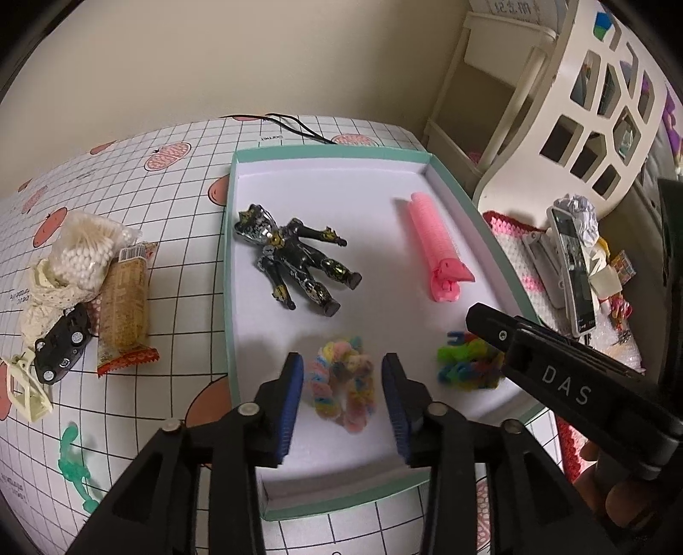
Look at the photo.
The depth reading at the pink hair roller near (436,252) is 19.6 cm.
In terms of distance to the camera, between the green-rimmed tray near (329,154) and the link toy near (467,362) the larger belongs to the green-rimmed tray.
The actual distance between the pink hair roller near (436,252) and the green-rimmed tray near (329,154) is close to 15.3 cm.
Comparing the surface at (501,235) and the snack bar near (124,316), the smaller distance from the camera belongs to the snack bar near (124,316).
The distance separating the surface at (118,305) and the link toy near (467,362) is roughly 23.0 cm.
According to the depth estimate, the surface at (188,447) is 6.1 cm from the camera.
